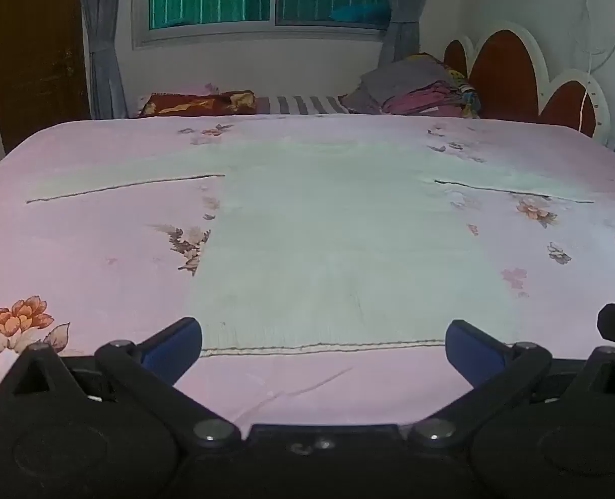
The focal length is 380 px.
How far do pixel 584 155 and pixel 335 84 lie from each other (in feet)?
5.469

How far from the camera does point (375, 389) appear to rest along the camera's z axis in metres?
0.298

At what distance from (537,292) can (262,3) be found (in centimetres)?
219.8

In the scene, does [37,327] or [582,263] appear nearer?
[37,327]

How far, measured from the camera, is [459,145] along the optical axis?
79.6 cm

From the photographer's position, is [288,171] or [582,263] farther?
[288,171]

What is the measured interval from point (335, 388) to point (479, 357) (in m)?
0.206

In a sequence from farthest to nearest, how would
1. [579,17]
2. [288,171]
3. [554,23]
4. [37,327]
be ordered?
[554,23] → [579,17] → [288,171] → [37,327]

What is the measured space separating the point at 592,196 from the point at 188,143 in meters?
0.864

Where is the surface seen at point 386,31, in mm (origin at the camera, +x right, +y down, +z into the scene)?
(480, -1355, 2017)

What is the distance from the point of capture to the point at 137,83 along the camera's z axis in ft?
6.472

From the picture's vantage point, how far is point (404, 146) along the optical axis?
0.764 m

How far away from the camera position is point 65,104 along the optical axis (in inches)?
75.05

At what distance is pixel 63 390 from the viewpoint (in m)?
0.064

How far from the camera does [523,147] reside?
828 millimetres

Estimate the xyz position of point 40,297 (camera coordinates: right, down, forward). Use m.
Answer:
(-0.308, 0.059, 0.349)

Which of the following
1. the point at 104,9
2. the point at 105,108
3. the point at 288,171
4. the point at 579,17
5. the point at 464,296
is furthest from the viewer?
the point at 105,108

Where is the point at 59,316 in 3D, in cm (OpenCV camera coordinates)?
(-26.6, 7.4, 33.2)

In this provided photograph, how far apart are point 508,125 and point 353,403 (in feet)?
3.354

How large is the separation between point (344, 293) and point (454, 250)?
0.570ft

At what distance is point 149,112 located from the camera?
1602 mm

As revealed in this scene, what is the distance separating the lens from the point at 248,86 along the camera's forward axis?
2.105 metres

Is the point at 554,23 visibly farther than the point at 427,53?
No
